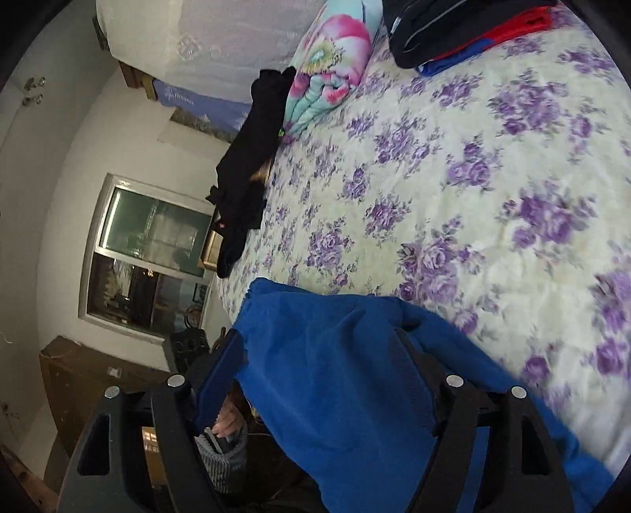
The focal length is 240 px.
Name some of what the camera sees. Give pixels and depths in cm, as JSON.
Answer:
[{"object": "black garment", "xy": [241, 185], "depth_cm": 70.3}, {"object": "blue pants", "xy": [335, 375], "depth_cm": 16.6}, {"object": "rolled flowery blanket", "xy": [327, 67], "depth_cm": 30.8}]

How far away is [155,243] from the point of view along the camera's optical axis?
1605mm

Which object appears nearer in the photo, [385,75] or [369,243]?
[369,243]

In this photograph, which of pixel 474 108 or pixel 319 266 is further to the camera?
pixel 319 266

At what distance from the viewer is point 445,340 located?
0.118 metres

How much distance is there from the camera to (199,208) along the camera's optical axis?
166.9 centimetres

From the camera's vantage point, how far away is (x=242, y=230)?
73.7 centimetres

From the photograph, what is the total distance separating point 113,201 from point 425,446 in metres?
2.164

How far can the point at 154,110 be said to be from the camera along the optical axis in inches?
49.99

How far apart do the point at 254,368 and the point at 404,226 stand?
201mm

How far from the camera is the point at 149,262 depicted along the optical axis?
1597 mm

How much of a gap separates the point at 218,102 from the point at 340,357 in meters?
1.578

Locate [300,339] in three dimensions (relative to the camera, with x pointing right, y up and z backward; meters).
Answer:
(-0.016, -0.065, -0.215)

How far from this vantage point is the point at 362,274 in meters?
0.218

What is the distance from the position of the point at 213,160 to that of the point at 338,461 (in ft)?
6.414

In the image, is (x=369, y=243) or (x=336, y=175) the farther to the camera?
(x=336, y=175)

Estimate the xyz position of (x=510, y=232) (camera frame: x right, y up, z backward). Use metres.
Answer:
(0.108, 0.020, -0.103)

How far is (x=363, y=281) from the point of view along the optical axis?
21.6 cm
